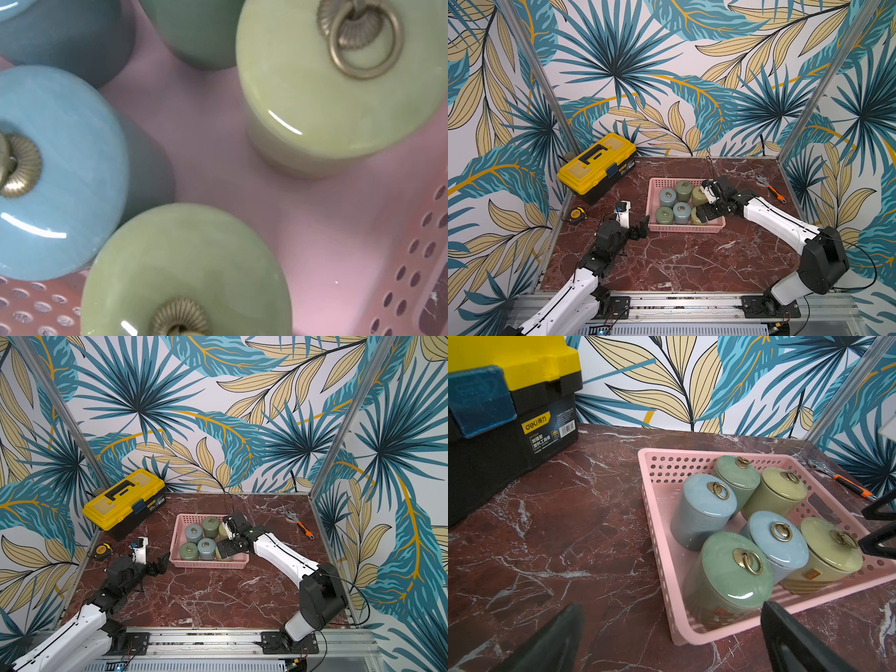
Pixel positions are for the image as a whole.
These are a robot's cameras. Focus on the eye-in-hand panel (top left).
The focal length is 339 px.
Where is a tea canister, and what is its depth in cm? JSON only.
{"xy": [185, 289], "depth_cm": 11.9}
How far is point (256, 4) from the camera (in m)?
0.124
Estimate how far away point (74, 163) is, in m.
0.125
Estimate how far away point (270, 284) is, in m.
0.122
